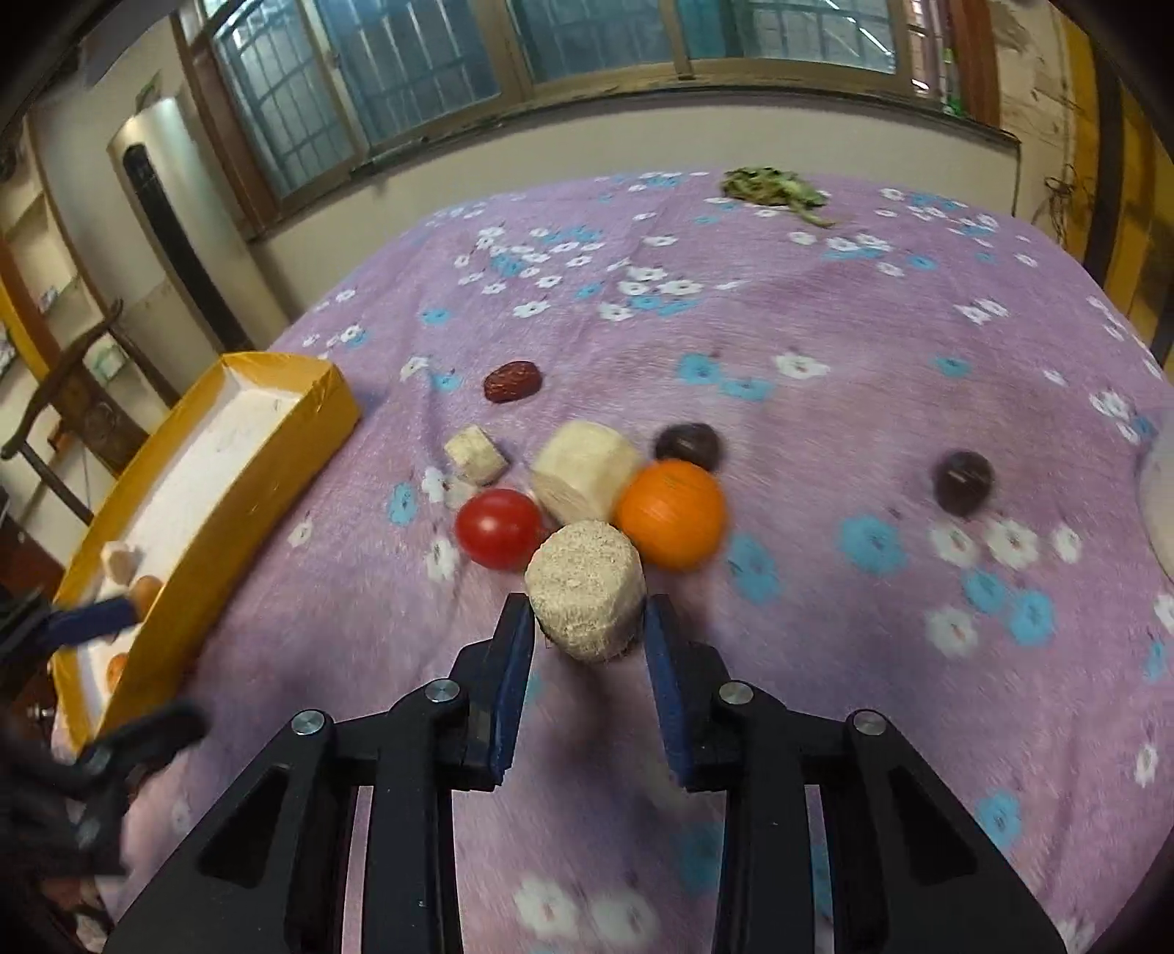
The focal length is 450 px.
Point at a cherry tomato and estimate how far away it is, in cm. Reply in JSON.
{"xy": [499, 525], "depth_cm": 14.7}
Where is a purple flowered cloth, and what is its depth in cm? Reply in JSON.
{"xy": [890, 339], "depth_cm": 19.4}
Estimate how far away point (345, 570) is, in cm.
18.1
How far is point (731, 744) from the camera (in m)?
0.068
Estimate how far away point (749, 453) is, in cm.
16.9
